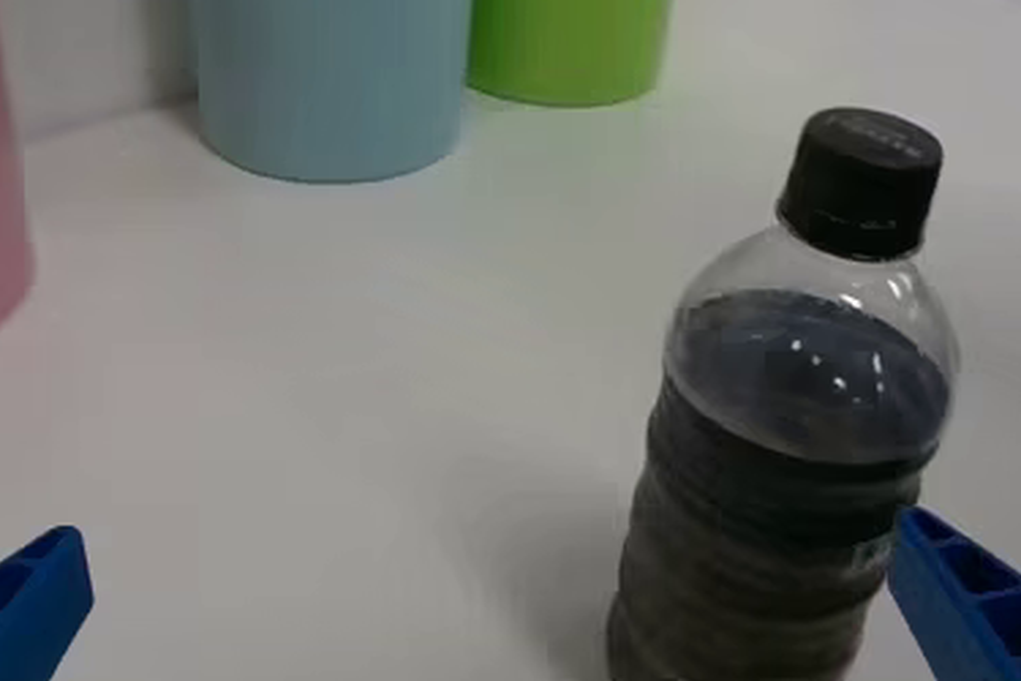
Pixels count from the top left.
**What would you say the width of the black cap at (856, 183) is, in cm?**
I'd estimate 2.9 cm.

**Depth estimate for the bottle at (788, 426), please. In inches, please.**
9.3 in.

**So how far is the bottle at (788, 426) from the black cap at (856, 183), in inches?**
The distance is about 2.2 in.

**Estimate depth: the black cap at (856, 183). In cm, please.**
Approximately 22.0 cm.

